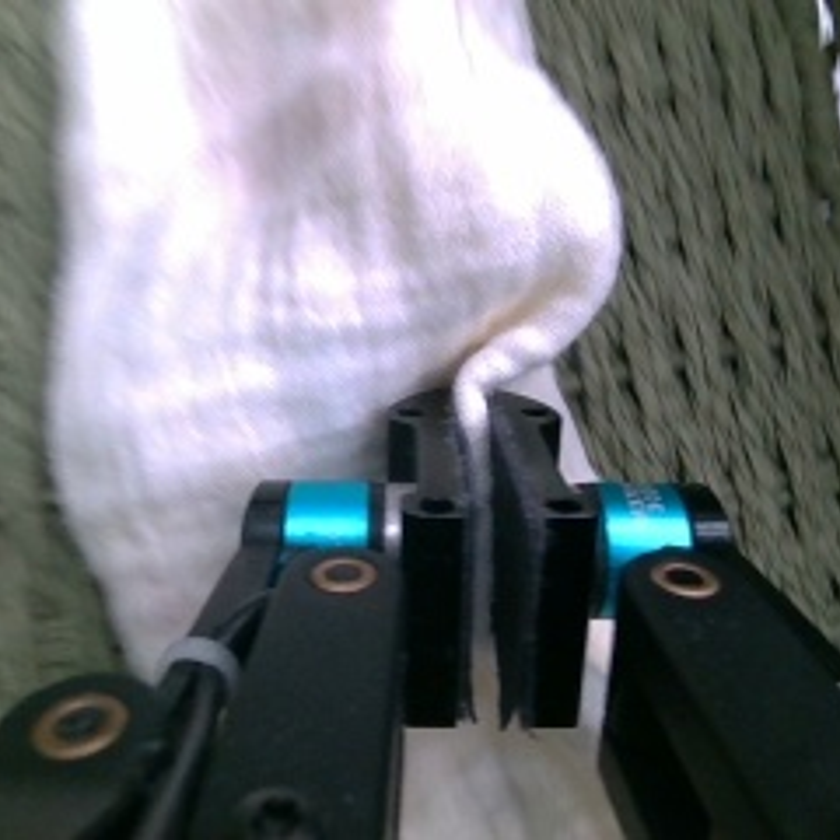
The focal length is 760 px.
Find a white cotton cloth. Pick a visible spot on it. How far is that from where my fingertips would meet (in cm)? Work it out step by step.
Where the fingertips would meet: at (456, 470), depth ≈ 11.4 cm
White cotton cloth: at (344, 204), depth ≈ 9.9 cm
Forward = object depth - fingertip depth = 9.9 - 11.4 = -1.5 cm
Right of the fingertips ≈ -1.6 cm
Down from the fingertips ≈ -3.5 cm
Total distance = √(forward² + right² + down²) = √((-1.5)² + (-1.6)² + (-3.5)²) = 4.1 cm
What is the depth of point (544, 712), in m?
0.082
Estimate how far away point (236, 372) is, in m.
0.098
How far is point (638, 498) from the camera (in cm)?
8.1
